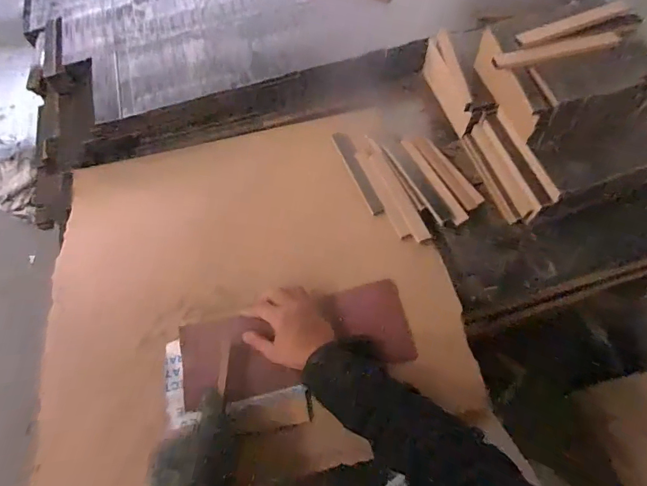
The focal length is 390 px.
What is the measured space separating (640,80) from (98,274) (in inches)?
33.28

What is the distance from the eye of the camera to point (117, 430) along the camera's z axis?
508mm

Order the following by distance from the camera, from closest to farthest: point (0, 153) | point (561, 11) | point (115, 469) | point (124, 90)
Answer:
point (115, 469), point (561, 11), point (124, 90), point (0, 153)

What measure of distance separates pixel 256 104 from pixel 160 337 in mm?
436

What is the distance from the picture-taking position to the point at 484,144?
656 mm

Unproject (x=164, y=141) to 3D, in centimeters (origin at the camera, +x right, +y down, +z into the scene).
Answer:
(-29.0, -18.5, 71.8)

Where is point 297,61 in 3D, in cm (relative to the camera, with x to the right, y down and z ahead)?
(-4.6, -32.7, 70.8)

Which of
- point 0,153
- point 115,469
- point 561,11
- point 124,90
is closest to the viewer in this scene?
point 115,469

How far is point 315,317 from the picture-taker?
21.16 inches

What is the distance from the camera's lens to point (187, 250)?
0.630m

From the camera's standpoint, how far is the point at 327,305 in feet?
1.788

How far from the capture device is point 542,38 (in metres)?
0.542

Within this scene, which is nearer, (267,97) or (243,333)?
(243,333)

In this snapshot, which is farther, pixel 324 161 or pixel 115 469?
pixel 324 161

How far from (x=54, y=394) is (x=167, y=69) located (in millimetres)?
548

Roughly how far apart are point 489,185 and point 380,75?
0.933ft

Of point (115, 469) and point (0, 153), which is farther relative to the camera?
point (0, 153)

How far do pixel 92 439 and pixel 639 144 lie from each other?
852mm

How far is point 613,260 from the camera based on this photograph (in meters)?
0.619

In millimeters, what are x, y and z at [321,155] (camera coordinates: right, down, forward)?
(-2, -149, 671)

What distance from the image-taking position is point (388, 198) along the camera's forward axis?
2.062 feet

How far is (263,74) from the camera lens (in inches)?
27.50

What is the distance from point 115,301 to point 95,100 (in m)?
0.359
